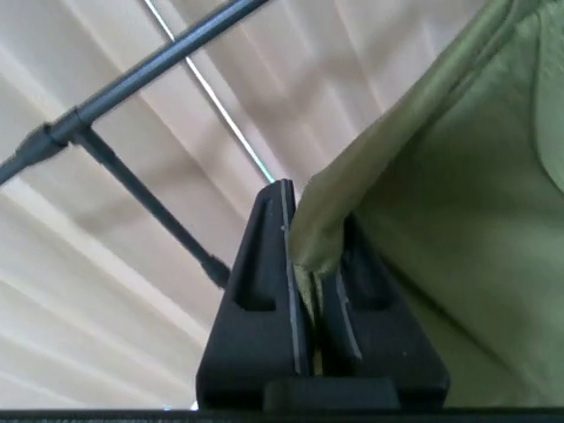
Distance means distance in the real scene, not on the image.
From point (220, 154) to point (74, 190) it is 27.6 cm.
From point (58, 393) to point (53, 346) it is 23.1 cm.
From point (115, 24) to point (85, 40) it is 5.4 cm.
Point (438, 34) sits 63.4 cm from the camera.
